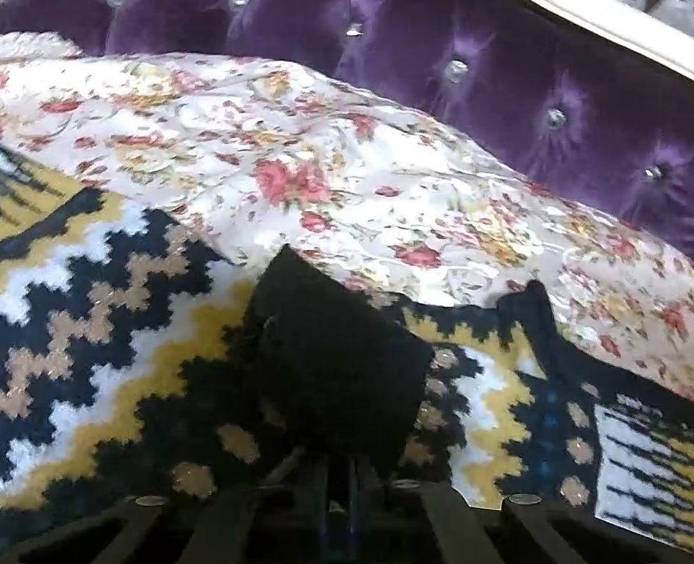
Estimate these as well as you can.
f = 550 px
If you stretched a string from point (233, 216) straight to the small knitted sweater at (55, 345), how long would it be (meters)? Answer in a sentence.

The distance of point (233, 216) from the small knitted sweater at (55, 345) is about 0.097 meters.

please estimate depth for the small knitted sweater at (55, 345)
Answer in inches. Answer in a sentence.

From the viewpoint of this photo, the small knitted sweater at (55, 345) is 5.7 inches away.

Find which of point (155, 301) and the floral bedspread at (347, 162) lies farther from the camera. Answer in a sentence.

Depth comparison of point (155, 301) and the floral bedspread at (347, 162): the farther is the floral bedspread at (347, 162).

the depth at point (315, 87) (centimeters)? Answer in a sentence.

The estimated depth of point (315, 87) from the camera is 38.8 centimeters.

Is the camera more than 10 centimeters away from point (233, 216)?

Yes

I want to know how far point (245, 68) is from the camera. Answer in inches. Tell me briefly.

The camera is separated from point (245, 68) by 14.8 inches.

